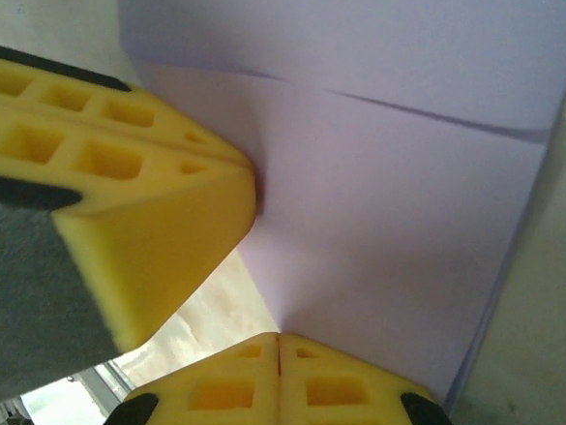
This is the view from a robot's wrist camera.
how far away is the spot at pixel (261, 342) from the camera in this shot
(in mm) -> about 84 millimetres
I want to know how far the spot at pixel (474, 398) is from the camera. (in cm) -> about 6.6 centimetres
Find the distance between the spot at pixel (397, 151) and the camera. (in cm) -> about 6.1 centimetres
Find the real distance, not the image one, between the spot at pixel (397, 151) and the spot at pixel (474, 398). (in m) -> about 0.045 metres
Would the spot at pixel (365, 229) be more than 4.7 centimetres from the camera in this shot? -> yes
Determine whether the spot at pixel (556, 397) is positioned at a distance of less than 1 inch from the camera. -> no
